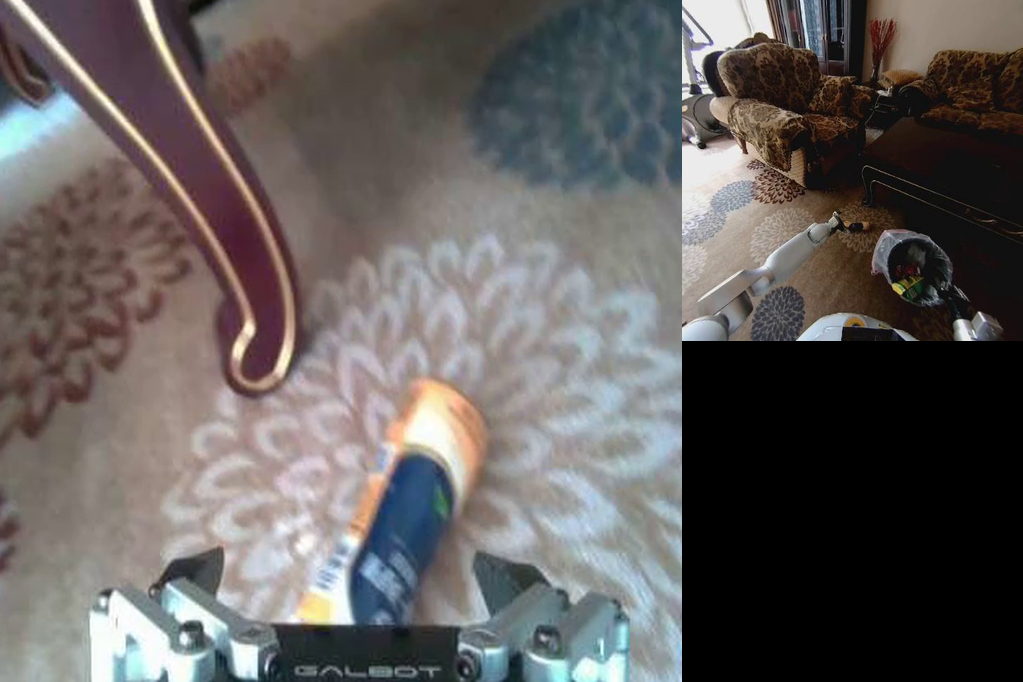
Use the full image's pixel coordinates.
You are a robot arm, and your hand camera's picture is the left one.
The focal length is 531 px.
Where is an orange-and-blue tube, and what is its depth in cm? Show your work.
Position in the image: (407, 498)
Edge pixels: (360, 498), (441, 539)
Apparent size = sqrt((441 - 360)^2 + (539 - 498)^2) = 91 px
True size: about 5.5 cm
Depth = focal length * true size / apparent size = 531 * 5.5 / 91 = 32.1 cm
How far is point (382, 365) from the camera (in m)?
0.478
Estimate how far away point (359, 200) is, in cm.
64.1
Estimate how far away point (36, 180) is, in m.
1.109
